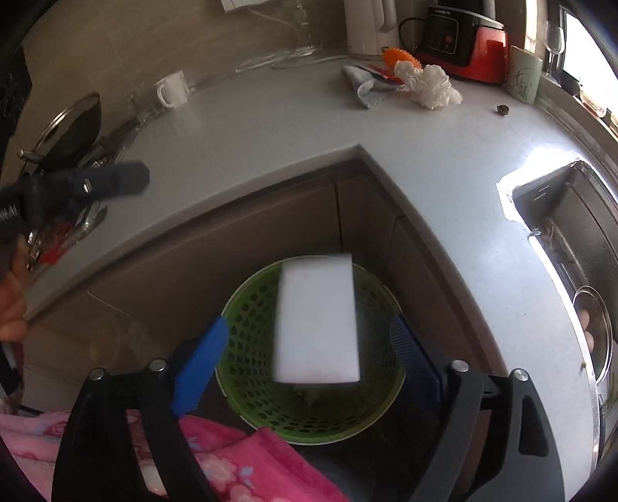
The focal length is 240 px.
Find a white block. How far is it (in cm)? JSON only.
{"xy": [319, 321], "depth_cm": 18.8}
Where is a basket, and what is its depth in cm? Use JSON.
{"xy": [247, 348], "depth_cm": 38.2}
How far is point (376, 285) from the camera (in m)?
0.32
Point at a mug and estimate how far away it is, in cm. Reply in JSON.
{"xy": [174, 89], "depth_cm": 44.8}
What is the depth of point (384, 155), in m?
0.23
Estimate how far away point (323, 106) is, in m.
0.31
